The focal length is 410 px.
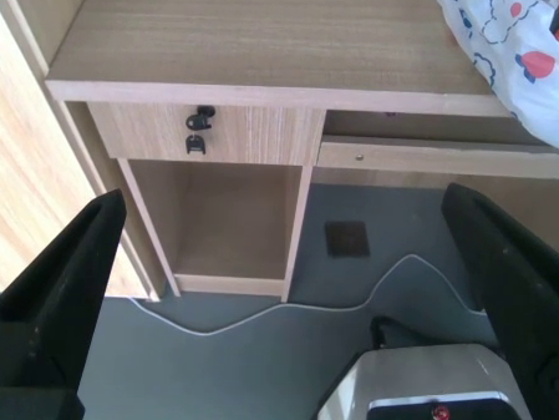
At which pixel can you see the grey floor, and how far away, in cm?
[257, 373], 95.7 cm

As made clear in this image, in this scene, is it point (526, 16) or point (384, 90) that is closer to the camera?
point (526, 16)

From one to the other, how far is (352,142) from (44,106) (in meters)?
0.385

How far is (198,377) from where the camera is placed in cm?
94.0

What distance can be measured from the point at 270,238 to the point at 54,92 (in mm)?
647

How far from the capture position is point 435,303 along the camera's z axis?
3.559ft

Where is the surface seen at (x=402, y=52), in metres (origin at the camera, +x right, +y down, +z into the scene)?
(0.143, -0.184, 0.497)

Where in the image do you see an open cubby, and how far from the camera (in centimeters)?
(213,223), 101.8 centimeters

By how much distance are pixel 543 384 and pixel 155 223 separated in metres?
0.726

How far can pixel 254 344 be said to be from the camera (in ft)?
3.256

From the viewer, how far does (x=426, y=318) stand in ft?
3.485

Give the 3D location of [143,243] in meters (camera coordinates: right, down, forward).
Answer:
(-0.273, 0.068, 0.796)

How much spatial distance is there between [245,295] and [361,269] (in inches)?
12.62

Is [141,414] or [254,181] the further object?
[254,181]

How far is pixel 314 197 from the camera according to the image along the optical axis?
4.091 feet

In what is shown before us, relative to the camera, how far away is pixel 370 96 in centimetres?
45.9

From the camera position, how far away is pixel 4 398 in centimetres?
6.1

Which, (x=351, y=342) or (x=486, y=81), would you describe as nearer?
(x=486, y=81)

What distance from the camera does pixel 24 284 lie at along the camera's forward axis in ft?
0.282
